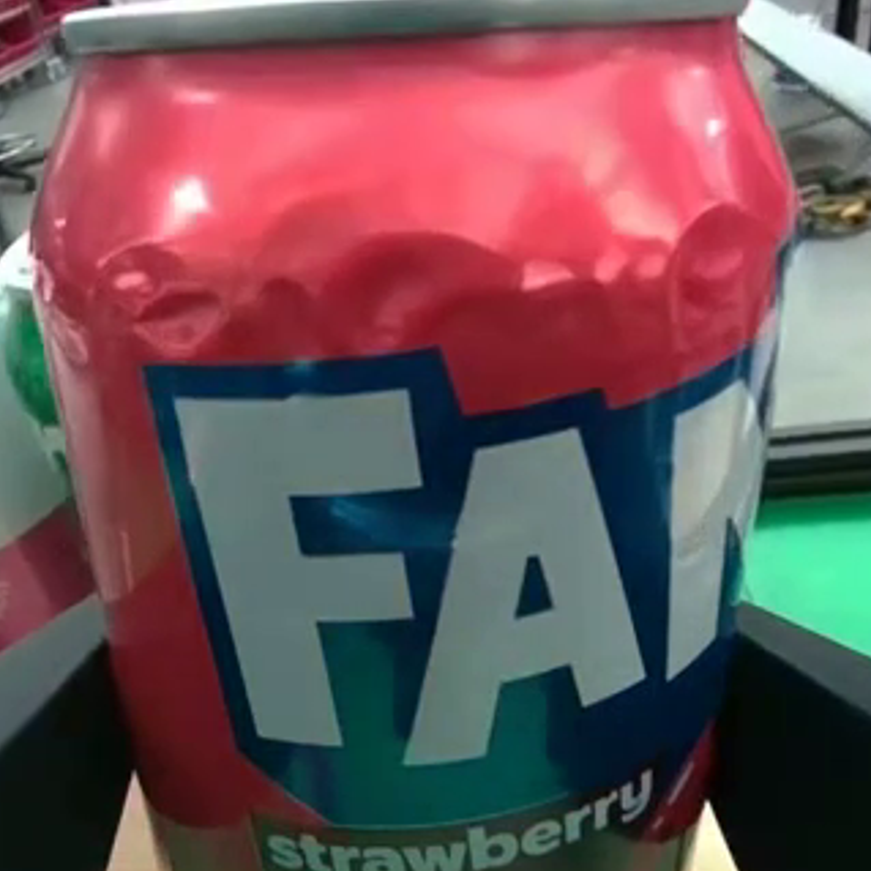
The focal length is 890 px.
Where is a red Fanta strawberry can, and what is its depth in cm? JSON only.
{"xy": [413, 222], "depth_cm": 5.4}
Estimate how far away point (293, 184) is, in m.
0.055
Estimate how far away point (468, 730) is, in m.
0.067
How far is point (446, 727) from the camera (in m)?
0.067
